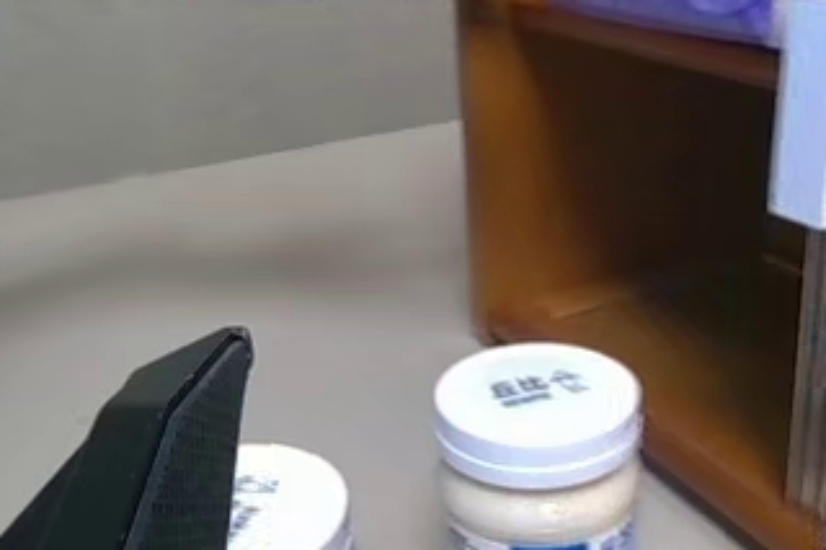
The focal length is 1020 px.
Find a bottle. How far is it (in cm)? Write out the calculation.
Pixel: (538, 419)
Edge pixels: (447, 529), (631, 529)
Size in pixels = 631 - 447 = 184 px
True size ≈ 4.8 cm
Depth = focal length × true size / size in pixels = 1020 × 4.8 / 184 = 26.6 cm
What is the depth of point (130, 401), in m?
0.088
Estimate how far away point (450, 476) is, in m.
0.268
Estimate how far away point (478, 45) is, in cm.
41.0
